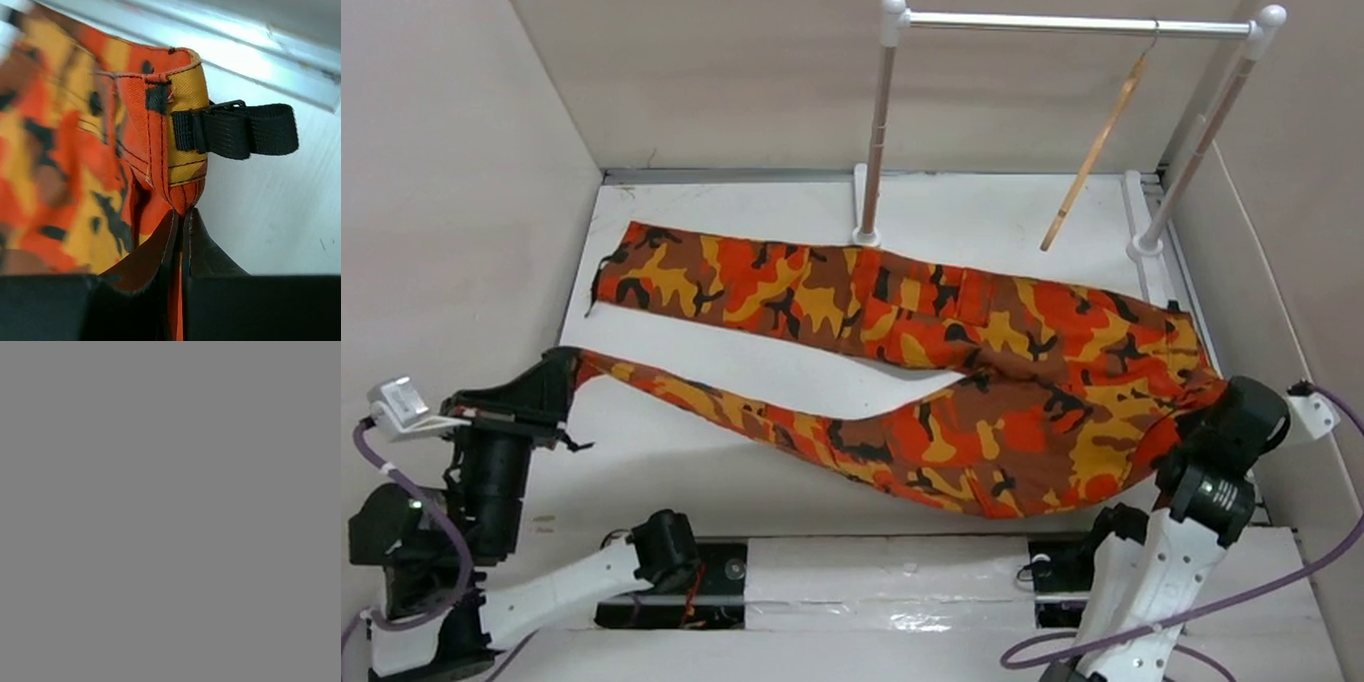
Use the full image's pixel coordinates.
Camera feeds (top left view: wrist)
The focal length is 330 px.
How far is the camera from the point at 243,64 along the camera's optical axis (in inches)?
11.47

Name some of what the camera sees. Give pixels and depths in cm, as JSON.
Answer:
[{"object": "black strap", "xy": [240, 132], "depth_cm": 10.4}]

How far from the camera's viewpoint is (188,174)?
0.13 m

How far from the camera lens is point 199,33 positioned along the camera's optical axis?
310 mm

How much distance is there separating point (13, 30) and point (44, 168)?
157 millimetres

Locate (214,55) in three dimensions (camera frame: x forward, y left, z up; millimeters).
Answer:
(302, -41, 107)

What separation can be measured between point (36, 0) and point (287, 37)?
0.958 feet

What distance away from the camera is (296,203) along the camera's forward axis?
10.25 inches

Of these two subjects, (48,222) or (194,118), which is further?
(48,222)

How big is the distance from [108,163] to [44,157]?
0.261ft

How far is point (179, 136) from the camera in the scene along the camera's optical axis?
117mm

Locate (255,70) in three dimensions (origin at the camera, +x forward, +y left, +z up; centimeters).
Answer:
(28.7, -7.6, 9.0)

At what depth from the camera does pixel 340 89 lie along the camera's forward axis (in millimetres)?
261

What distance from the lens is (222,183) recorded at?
284mm

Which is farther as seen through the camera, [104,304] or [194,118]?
[194,118]

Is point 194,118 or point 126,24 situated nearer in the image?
point 194,118

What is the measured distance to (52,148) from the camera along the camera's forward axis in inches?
13.03

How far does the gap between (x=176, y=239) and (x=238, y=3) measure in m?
0.26
